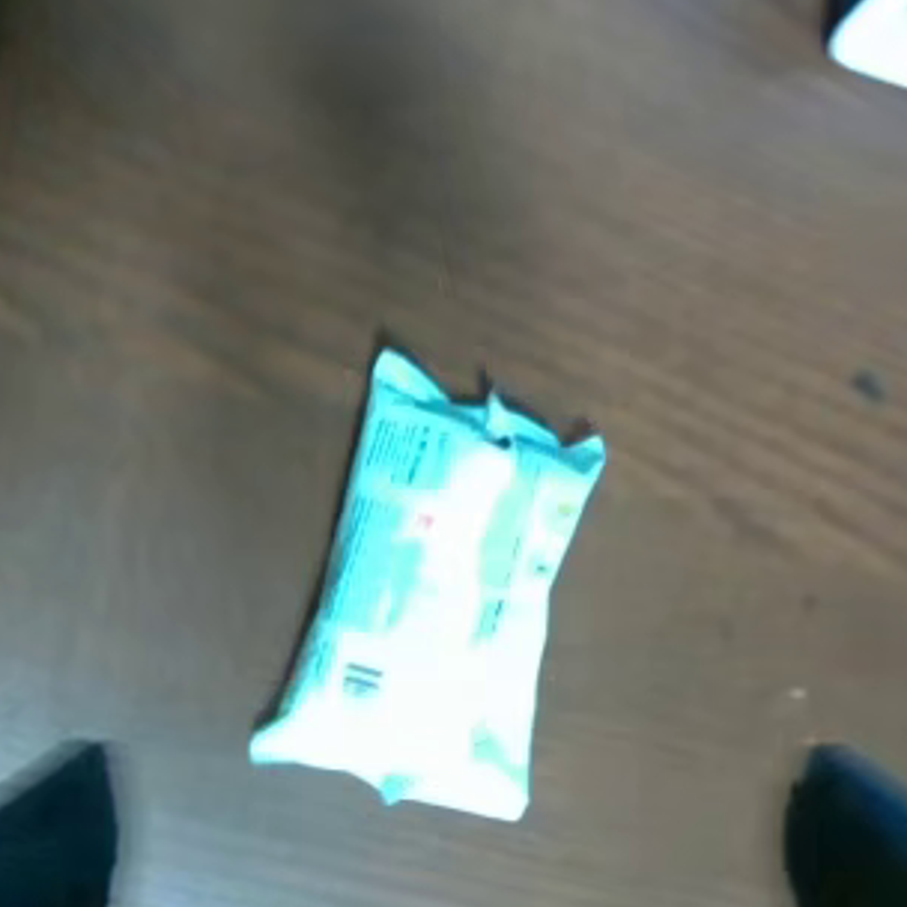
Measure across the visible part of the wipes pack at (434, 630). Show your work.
Real size ~ 13.0 cm
Opposite edges: (382, 794), (507, 408)
Apparent size = sqrt((507 - 382)**2 + (794 - 408)**2) = 406 px
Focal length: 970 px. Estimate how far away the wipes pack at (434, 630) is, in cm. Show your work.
Distance from the camera = focal length * real size / apparent size = 970 * 13.0 / 406 = 31.1 cm
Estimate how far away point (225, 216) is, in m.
0.32
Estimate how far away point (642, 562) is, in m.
0.35
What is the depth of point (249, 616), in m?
0.31
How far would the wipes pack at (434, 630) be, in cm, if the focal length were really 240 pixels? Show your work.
Distance from the camera = focal length * real size / apparent size = 240 * 13.0 / 406 = 7.7 cm
